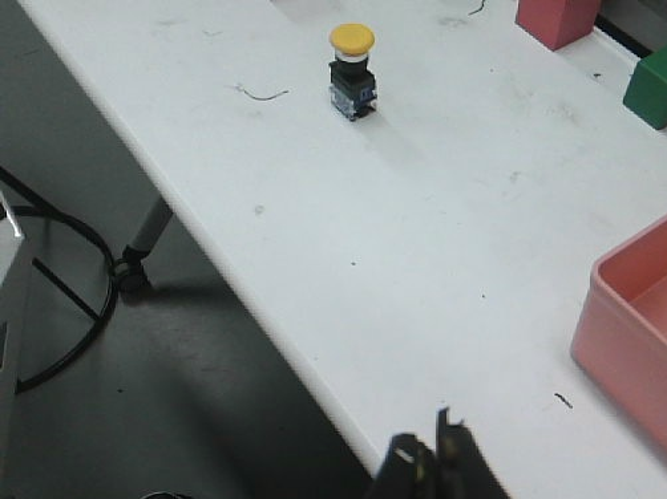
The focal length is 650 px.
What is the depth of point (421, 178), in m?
0.57
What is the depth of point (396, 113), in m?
0.61
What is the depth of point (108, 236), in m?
1.39
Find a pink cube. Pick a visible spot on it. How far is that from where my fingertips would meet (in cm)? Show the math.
Where the fingertips would meet: pixel (438, 482), depth ≈ 11.7 cm
Pink cube: pixel (556, 23), depth ≈ 65.2 cm
Forward = object depth - fingertip depth = 65.2 - 11.7 = 53.5 cm
Right of the fingertips ≈ 13.0 cm
Down from the fingertips ≈ -30.9 cm
Distance = √(forward² + right² + down²) = √(53.5² + 13.0² + (-30.9)²) = 63.1 cm
